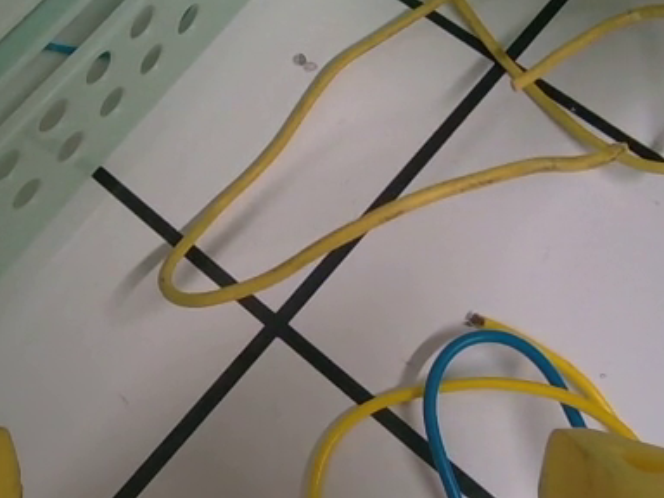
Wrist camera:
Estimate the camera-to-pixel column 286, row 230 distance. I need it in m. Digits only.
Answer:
0.175
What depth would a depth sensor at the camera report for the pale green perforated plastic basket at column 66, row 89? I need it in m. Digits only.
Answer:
0.136
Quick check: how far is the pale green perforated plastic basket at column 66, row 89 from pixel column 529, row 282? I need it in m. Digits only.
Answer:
0.118
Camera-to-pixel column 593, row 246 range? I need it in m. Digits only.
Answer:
0.179
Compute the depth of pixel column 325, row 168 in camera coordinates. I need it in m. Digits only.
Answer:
0.182
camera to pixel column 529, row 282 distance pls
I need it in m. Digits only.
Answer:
0.175
